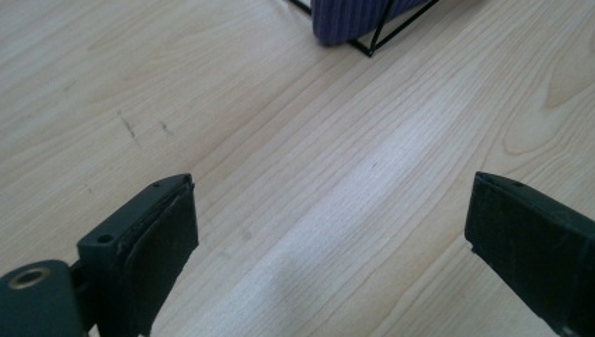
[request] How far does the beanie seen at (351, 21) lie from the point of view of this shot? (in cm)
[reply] approx. 20.5 centimeters
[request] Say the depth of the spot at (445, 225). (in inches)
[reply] approx. 6.5 inches
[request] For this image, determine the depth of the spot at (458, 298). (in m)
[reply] approx. 0.150 meters
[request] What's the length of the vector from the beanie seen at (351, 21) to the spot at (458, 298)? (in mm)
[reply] approx. 178 millimeters
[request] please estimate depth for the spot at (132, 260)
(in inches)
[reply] approx. 2.5 inches
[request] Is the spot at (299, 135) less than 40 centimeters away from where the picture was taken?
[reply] yes
